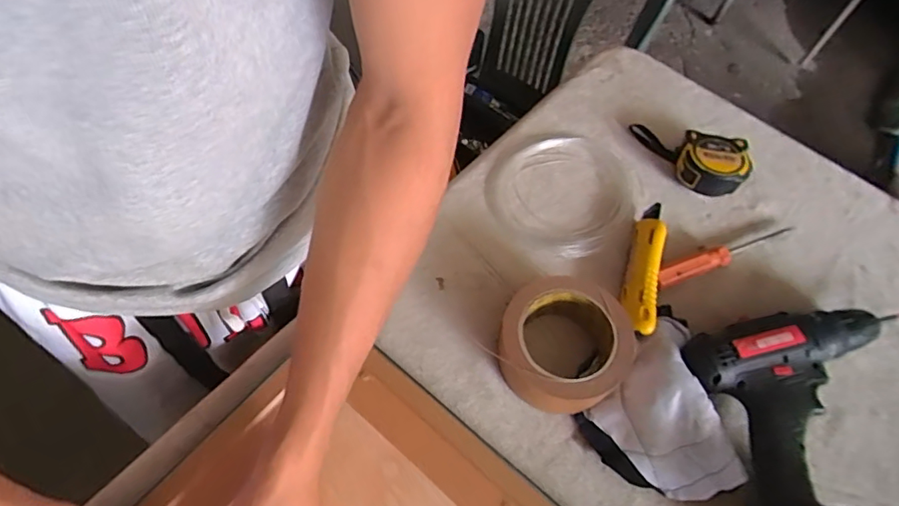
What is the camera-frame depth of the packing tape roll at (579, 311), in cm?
45.3
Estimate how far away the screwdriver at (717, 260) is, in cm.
52.4
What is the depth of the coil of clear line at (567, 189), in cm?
55.9
